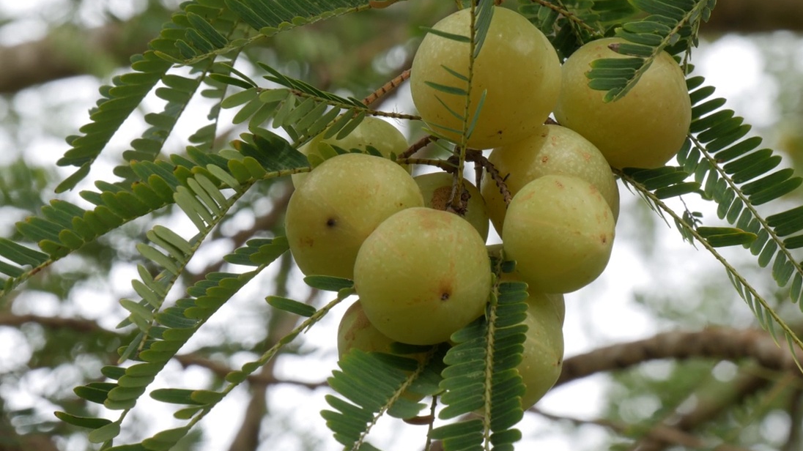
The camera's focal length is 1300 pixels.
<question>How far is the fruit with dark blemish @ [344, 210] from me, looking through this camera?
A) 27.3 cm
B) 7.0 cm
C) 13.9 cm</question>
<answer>A</answer>
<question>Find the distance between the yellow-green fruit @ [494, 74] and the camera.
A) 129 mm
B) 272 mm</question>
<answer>B</answer>
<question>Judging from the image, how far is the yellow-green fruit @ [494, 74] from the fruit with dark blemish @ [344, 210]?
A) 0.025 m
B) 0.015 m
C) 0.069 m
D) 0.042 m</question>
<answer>D</answer>
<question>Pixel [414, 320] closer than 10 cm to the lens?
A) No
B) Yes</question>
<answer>A</answer>
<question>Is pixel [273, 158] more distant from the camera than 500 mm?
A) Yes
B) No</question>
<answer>B</answer>
